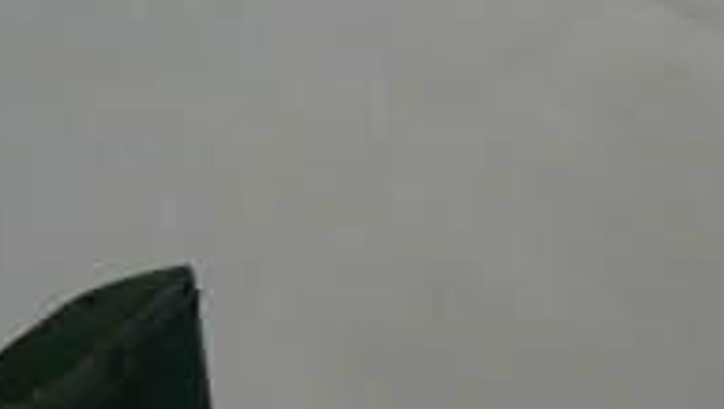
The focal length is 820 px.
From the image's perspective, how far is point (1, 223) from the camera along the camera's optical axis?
9.76 inches

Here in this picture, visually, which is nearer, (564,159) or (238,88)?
(564,159)

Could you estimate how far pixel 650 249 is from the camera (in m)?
0.194

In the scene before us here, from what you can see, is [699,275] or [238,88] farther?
[238,88]

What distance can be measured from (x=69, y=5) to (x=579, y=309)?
20.3 cm

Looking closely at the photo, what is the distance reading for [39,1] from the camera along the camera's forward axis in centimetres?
30.3

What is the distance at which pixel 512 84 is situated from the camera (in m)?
0.237

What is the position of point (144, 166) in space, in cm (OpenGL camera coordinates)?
(-6.0, 1.0, -24.8)

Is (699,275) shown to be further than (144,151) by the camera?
No

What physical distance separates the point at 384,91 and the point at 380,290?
0.067 meters

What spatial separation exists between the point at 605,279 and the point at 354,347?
6.3 cm

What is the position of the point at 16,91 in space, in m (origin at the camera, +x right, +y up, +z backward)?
(-0.103, 0.034, -0.279)

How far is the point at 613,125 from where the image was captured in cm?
22.0

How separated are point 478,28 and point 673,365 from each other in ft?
0.408

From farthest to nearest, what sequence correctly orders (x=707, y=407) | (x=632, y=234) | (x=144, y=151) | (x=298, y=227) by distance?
1. (x=144, y=151)
2. (x=298, y=227)
3. (x=632, y=234)
4. (x=707, y=407)

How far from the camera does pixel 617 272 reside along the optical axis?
19.3 centimetres

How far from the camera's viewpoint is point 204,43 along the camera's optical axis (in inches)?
10.80

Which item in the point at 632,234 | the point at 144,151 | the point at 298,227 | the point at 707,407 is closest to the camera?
the point at 707,407

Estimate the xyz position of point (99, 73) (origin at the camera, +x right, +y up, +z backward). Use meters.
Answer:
(-0.079, 0.040, -0.276)

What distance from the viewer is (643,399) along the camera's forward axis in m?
0.173

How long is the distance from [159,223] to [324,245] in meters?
0.048

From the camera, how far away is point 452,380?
187 mm
